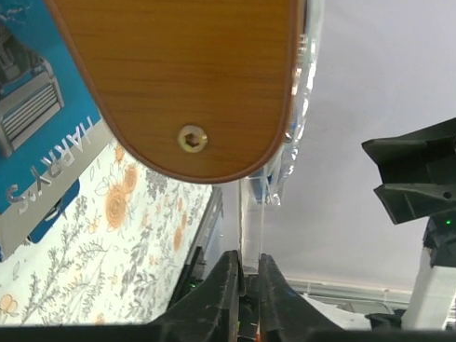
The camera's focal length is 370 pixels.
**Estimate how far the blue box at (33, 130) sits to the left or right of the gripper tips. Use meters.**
left by 0.097 metres

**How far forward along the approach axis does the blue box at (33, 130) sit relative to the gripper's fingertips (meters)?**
about 0.052 metres

